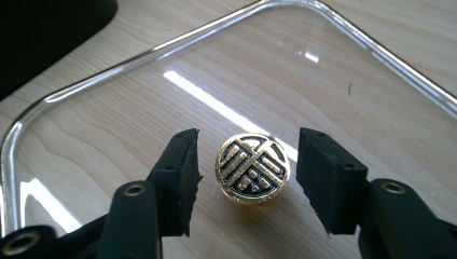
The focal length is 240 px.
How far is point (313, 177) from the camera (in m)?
0.081
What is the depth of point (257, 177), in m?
0.093
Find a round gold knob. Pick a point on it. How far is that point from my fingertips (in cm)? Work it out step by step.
Where the fingertips would meet: at (246, 143), depth ≈ 11.2 cm
Round gold knob: at (252, 166), depth ≈ 9.5 cm
Forward = object depth - fingertip depth = 9.5 - 11.2 = -1.7 cm
Right of the fingertips ≈ 0.1 cm
Down from the fingertips ≈ 0.9 cm
Straight-line distance = √(forward² + right² + down²) = √((-1.7)² + 0.1² + 0.9²) = 1.9 cm
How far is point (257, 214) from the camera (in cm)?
11.9
